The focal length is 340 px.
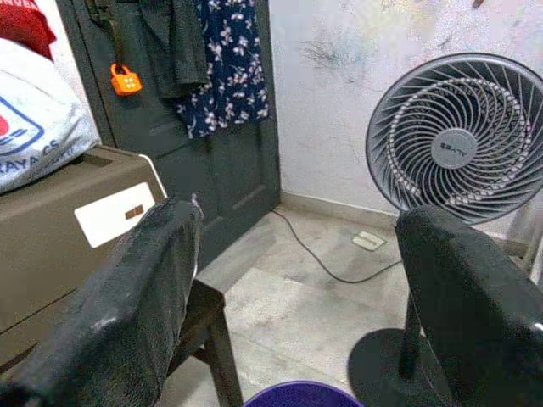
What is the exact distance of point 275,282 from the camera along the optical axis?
1.211m

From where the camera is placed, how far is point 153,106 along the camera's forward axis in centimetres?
99.8

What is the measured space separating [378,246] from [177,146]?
827 millimetres

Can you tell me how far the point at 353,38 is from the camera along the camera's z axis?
122.2cm

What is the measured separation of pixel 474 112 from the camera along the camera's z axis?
513 mm

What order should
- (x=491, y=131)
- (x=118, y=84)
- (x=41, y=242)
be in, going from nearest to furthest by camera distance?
(x=41, y=242), (x=491, y=131), (x=118, y=84)

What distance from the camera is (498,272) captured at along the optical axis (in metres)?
0.064

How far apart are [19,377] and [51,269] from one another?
15.31 inches

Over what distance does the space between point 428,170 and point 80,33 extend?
81.0cm

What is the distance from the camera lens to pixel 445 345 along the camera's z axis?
0.251 ft

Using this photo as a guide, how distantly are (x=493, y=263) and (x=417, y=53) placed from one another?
126.3 centimetres

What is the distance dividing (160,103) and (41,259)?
0.739 metres

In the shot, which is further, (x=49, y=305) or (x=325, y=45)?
(x=325, y=45)

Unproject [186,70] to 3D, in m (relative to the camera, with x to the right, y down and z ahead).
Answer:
(-0.228, -0.348, 0.926)

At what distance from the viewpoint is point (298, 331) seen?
1032mm

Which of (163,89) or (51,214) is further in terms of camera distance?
(163,89)

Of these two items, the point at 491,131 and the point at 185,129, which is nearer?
the point at 491,131

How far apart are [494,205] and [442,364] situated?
55.4cm

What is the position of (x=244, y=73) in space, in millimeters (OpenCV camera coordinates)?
(-90, -433, 1174)

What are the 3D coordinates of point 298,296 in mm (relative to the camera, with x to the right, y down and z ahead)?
(89, 318, 1151)

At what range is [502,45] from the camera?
1020mm

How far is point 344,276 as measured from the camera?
121.5 cm

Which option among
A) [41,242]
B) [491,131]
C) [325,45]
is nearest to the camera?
[41,242]
